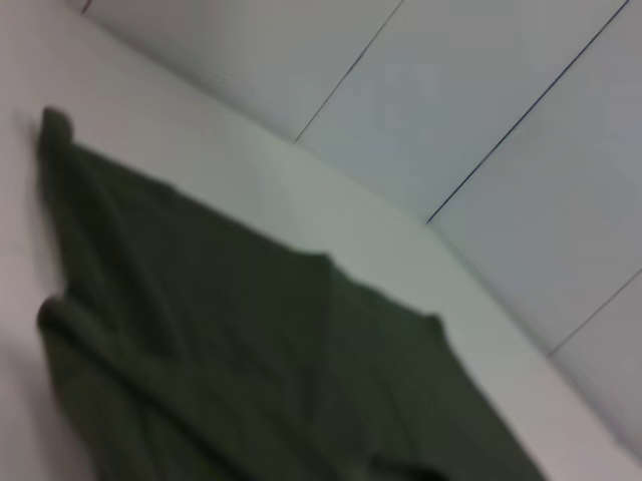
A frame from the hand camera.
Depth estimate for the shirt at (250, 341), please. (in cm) approx. 44.0 centimeters
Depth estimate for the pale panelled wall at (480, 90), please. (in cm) approx. 116.7 centimeters
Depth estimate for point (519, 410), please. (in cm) approx. 72.6 centimeters
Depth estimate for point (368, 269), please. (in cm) approx. 78.6 centimeters
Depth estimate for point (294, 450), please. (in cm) approx. 36.9 centimeters
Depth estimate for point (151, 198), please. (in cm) approx. 52.3 centimeters
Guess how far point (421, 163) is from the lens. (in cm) approx. 122.3 centimeters
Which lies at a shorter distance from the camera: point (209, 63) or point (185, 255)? point (185, 255)
